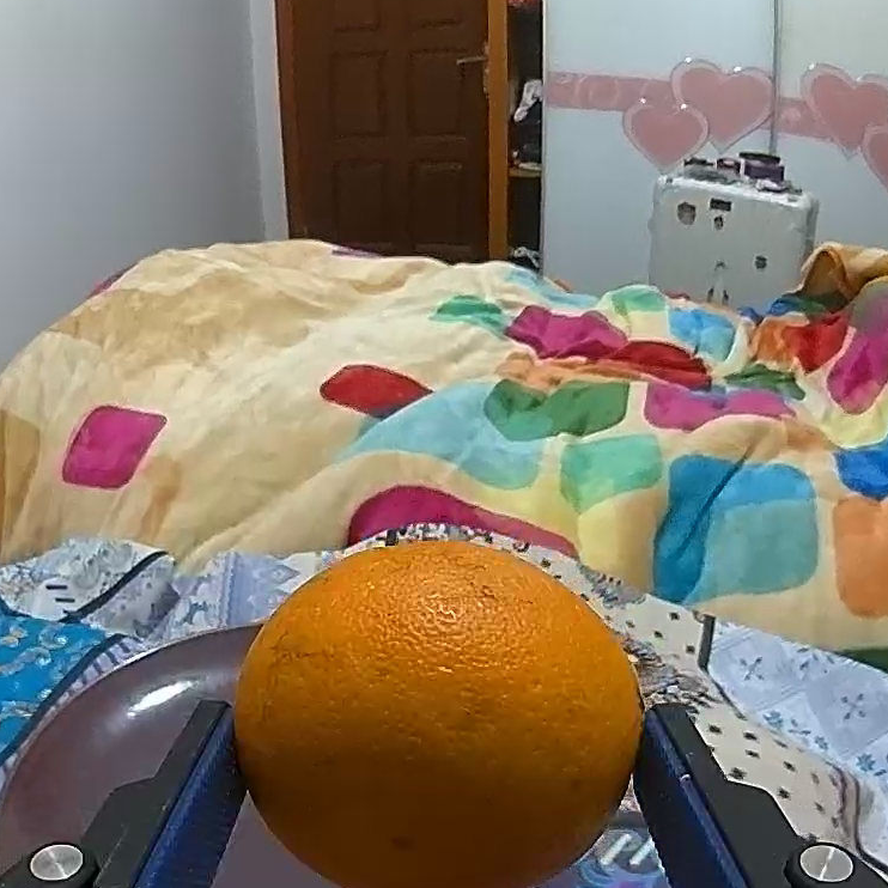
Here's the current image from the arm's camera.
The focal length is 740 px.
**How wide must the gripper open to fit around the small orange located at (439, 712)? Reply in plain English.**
The real-world width of the small orange located at (439, 712) is close to 2.2 inches.

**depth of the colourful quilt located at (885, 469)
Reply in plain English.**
In this image, the depth of the colourful quilt located at (885, 469) is roughly 21.0 inches.

